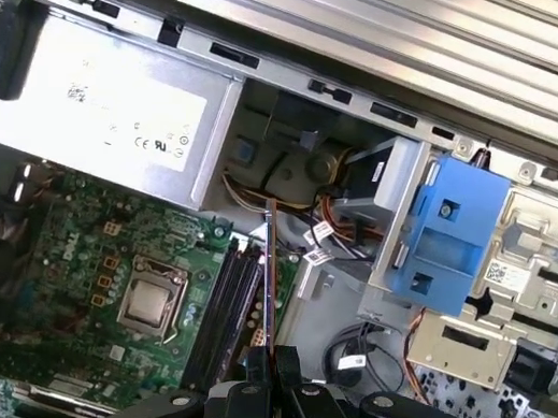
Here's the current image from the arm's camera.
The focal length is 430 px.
### Quick check: the blue drive bracket wider than 2 centimetres? (yes/no)
Yes.

### Report the depth value at the green motherboard at x=124, y=268. In centimeters, please.
38.8 centimetres.

### What is the maximum extent of the blue drive bracket in centimeters?
8.0 centimetres.

